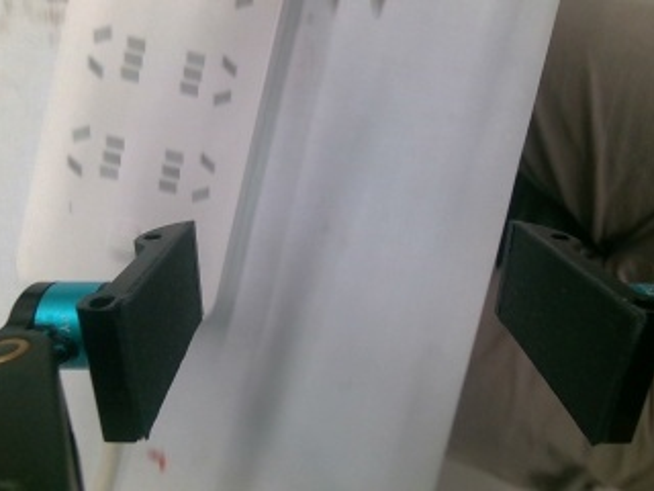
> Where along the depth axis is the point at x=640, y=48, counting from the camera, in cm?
Roughly 34.9 centimetres
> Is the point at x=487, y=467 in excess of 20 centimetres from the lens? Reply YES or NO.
YES
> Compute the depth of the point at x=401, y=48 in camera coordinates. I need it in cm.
Roughly 21.8 centimetres
